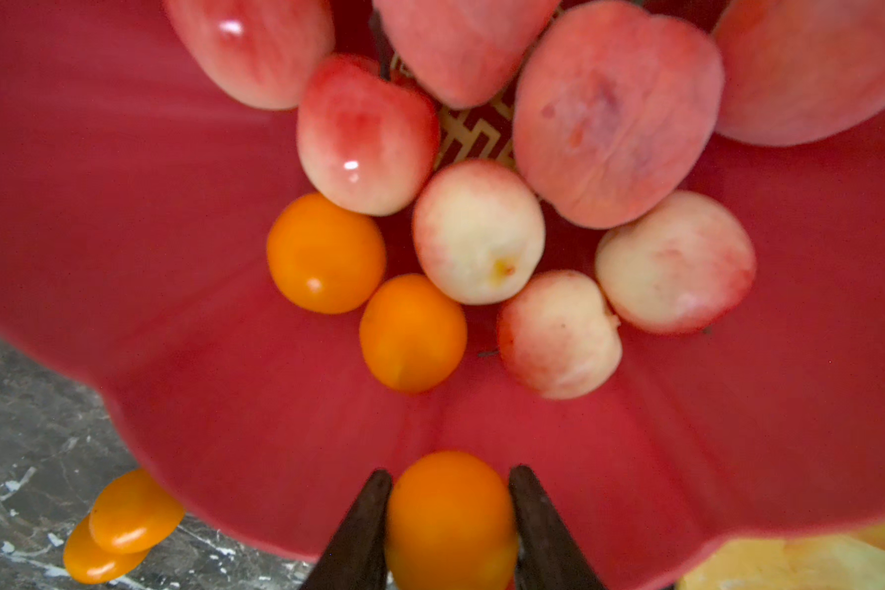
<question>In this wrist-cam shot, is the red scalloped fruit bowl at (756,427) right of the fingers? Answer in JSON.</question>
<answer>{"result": true}</answer>
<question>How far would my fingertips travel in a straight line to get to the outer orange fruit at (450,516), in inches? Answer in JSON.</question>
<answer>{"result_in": 0.9}</answer>
